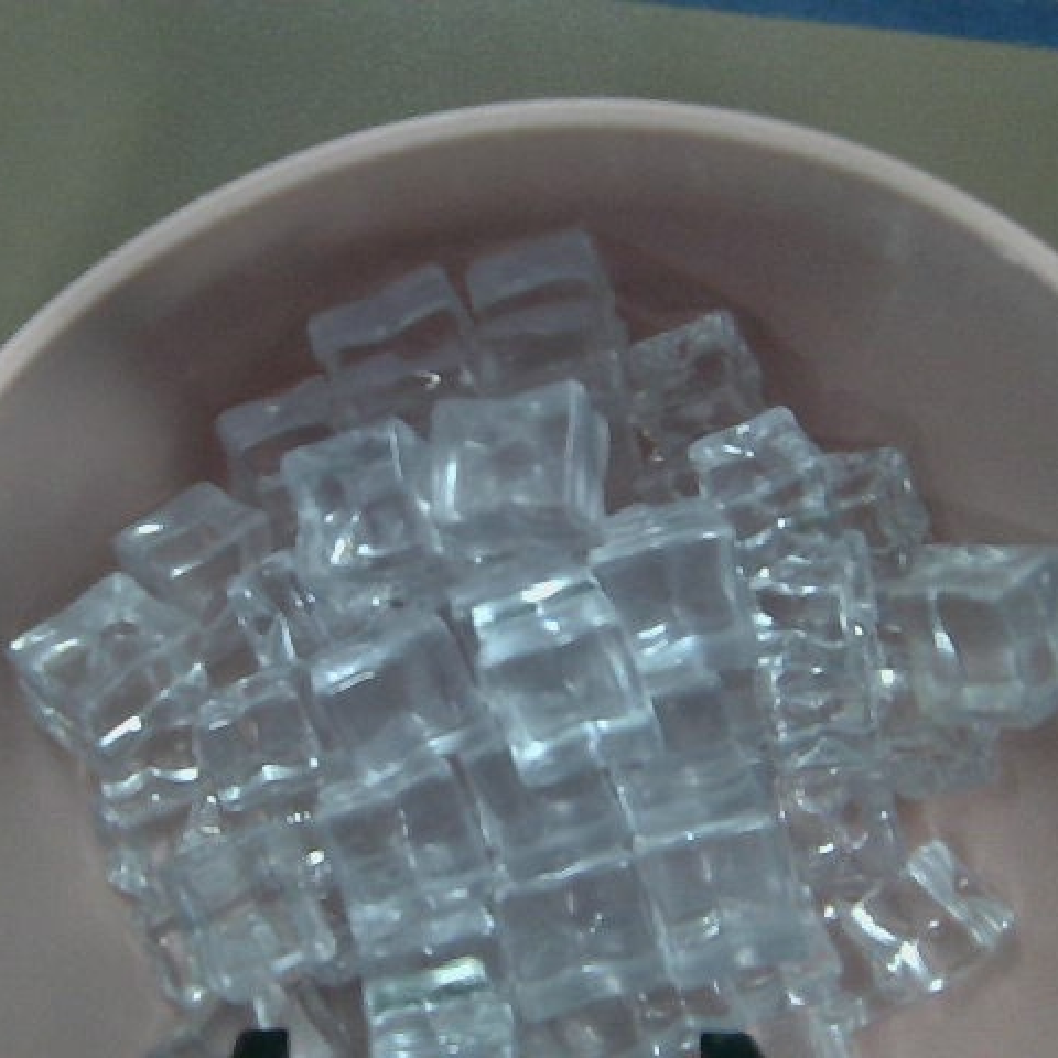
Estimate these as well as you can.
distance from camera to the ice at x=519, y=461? 15.9cm
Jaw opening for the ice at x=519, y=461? 2.8cm
